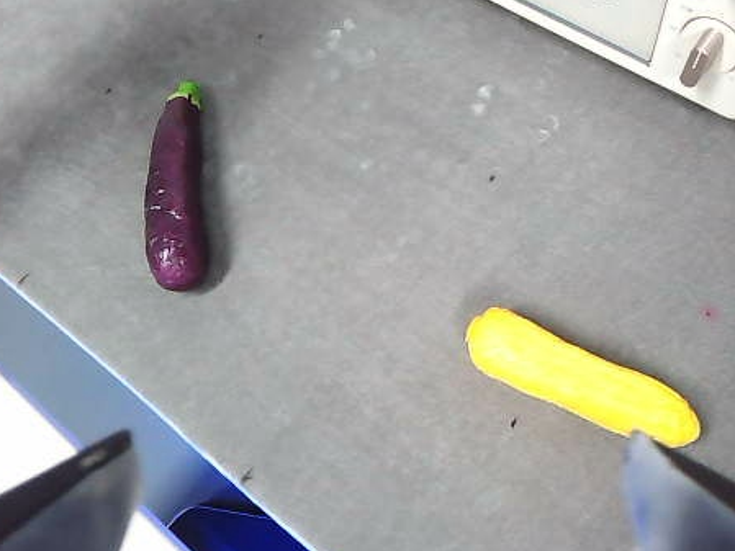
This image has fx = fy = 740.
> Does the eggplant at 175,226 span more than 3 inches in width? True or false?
false
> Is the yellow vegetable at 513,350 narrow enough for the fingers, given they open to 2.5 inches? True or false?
true
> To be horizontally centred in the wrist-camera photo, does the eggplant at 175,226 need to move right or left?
right
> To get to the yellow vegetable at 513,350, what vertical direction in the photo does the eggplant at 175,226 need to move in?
down
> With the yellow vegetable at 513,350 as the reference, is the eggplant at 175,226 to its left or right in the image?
left
